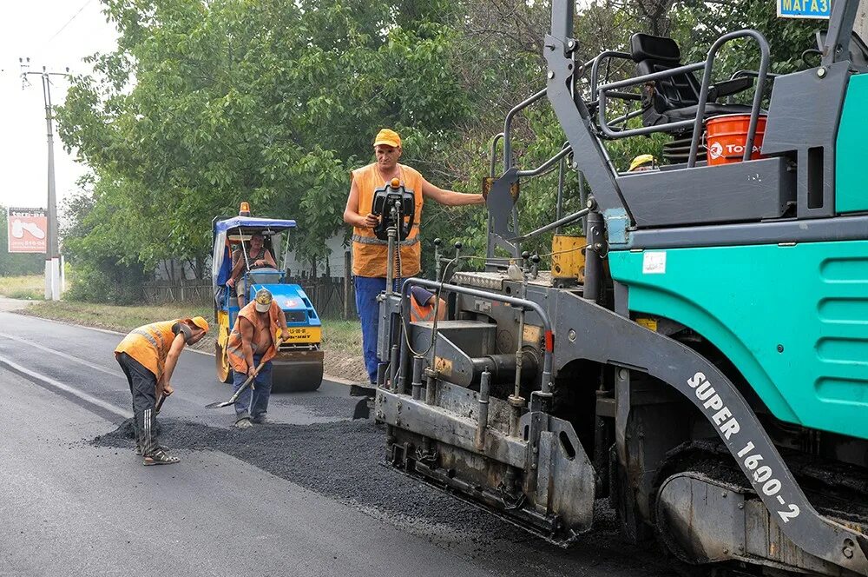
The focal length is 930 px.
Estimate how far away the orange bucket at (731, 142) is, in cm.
392.8
